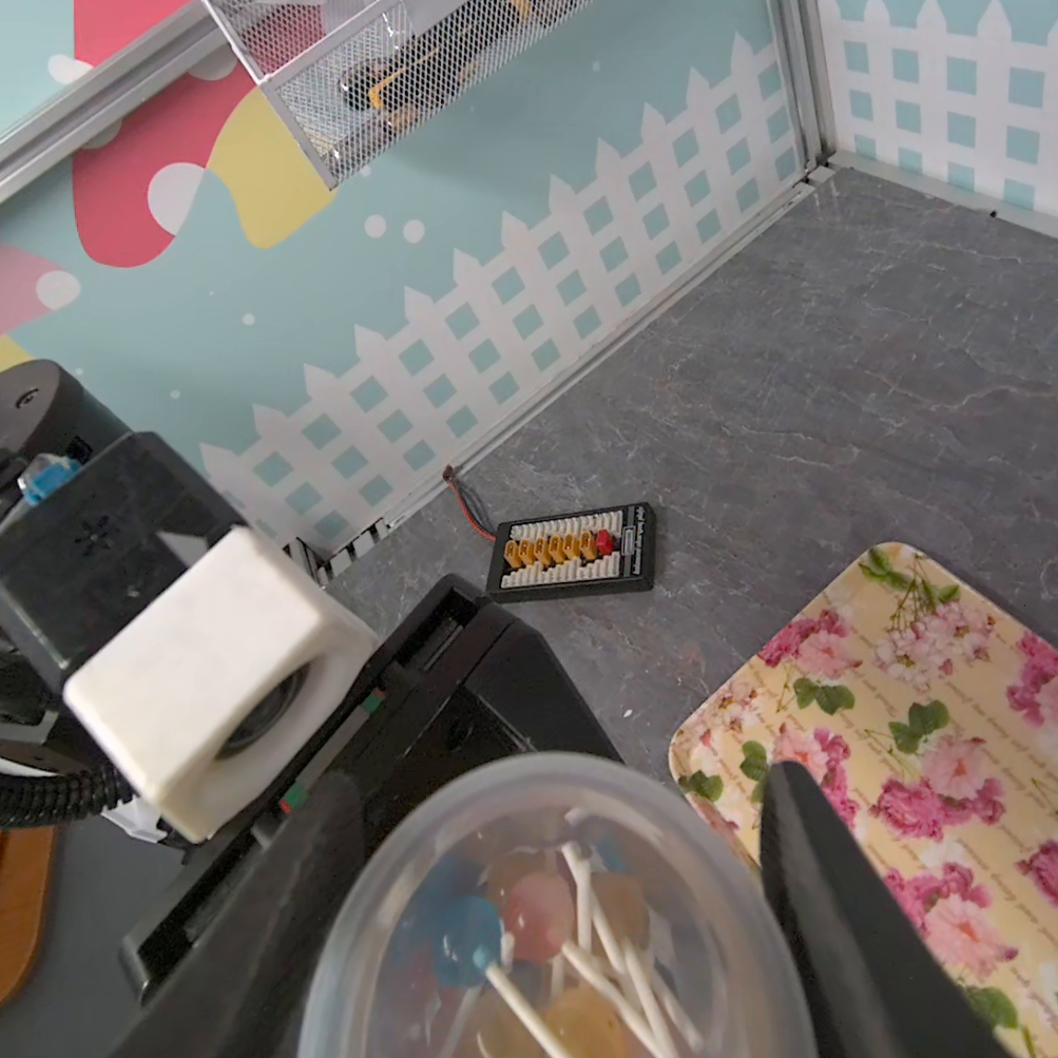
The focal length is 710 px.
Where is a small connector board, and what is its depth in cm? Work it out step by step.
Location: (564, 556)
Edges: (567, 514), (574, 595)
Span in pixels = √((574 - 567)² + (595 - 514)²) = 81 px
Actual span ≈ 6.6 cm
Distance from the camera = focal length · actual span / span in pixels = 710 · 6.6 / 81 = 57.9 cm
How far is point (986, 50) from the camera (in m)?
0.60
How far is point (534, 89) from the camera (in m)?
0.67
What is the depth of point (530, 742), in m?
0.15
